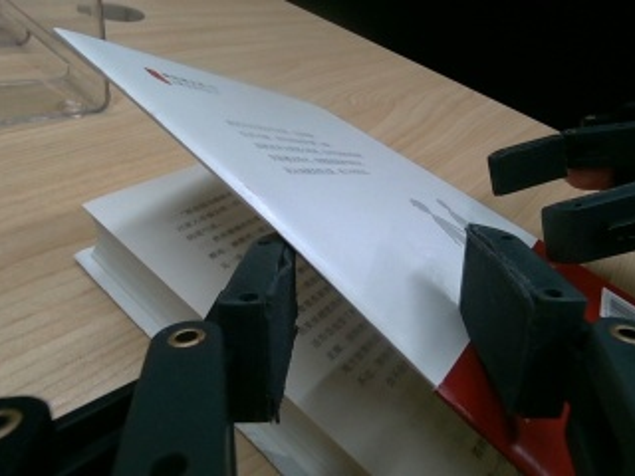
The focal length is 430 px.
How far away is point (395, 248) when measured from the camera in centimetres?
10.3

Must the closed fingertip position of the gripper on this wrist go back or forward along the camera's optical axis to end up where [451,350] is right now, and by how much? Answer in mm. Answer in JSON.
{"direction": "back", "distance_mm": 29}

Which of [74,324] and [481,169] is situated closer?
[74,324]

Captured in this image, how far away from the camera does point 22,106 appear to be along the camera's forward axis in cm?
25.1

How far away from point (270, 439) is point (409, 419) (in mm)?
45

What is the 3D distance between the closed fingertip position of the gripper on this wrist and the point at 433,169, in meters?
0.22

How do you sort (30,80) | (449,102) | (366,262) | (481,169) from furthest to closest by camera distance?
1. (449,102)
2. (481,169)
3. (30,80)
4. (366,262)

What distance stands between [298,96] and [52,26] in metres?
0.17

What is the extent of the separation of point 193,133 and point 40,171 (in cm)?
16.3

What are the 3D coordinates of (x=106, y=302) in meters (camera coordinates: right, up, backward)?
(-0.081, -0.025, -0.168)

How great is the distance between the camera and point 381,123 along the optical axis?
0.35 meters

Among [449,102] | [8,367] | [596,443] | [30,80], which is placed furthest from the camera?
[449,102]

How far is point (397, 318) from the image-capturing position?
3.19 inches

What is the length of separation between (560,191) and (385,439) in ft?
0.93

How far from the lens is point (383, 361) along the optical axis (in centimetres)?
13.1

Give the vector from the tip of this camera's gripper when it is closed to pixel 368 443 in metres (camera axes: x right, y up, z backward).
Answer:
(-0.001, -0.053, -0.013)

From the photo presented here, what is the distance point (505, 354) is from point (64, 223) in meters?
0.19

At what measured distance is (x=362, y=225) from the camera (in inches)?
4.07

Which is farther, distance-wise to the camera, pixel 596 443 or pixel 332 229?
pixel 332 229

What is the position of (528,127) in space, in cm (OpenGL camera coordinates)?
(21.5, 11.2, -42.5)

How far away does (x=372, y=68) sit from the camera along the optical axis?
1.487 ft

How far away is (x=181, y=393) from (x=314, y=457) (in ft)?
0.30

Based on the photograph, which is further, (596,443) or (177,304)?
(177,304)

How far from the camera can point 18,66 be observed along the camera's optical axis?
0.940 feet

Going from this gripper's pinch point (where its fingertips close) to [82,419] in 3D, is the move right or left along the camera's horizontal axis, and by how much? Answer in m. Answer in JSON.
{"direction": "left", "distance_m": 0.050}

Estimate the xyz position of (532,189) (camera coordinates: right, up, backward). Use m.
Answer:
(0.167, 0.038, -0.324)

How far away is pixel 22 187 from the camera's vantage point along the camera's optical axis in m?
0.21
